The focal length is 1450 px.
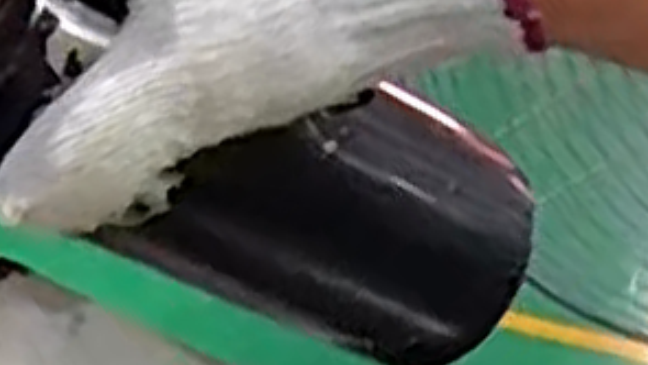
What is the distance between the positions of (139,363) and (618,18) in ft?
0.62

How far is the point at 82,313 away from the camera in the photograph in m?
0.42

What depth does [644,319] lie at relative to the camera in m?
1.39

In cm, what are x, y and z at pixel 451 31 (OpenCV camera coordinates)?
(3.0, -3.6, 34.1)

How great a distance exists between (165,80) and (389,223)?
0.427ft

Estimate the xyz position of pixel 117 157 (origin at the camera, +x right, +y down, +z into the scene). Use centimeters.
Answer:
(-4.8, -0.6, 33.9)

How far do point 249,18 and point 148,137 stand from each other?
0.120 ft

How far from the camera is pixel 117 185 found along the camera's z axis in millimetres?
344

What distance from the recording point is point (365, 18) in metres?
0.34

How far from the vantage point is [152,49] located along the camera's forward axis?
34.5 cm

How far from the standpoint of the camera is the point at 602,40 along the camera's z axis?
0.34m

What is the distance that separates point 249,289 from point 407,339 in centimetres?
6.0

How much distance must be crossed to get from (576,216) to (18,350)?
1.02 metres

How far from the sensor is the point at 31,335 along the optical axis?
0.41m

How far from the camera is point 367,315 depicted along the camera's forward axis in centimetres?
45.2

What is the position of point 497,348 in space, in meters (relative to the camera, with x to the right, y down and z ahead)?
(0.320, 0.305, 2.662)

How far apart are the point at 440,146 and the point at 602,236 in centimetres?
95.1

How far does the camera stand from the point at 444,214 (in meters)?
0.45
